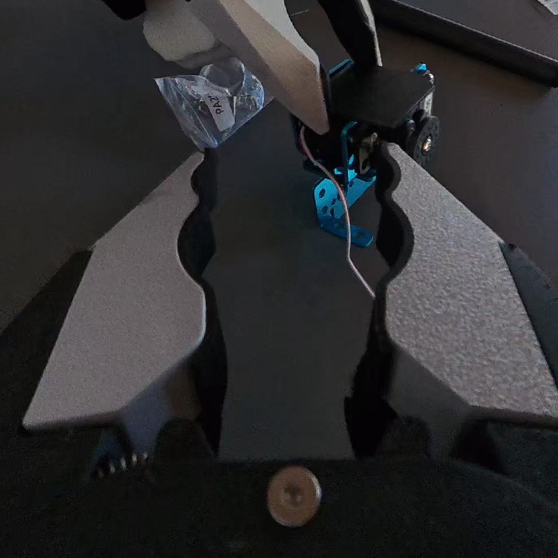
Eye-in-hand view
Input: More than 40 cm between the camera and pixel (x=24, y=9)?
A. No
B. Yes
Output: A. No
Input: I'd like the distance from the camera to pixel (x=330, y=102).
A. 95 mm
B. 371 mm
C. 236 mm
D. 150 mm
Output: D. 150 mm
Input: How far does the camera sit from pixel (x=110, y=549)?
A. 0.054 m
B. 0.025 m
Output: A. 0.054 m
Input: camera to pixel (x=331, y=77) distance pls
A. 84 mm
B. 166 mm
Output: B. 166 mm
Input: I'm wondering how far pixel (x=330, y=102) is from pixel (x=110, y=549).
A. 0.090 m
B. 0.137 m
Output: B. 0.137 m
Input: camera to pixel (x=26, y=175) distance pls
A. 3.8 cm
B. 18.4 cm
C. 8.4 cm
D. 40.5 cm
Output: B. 18.4 cm
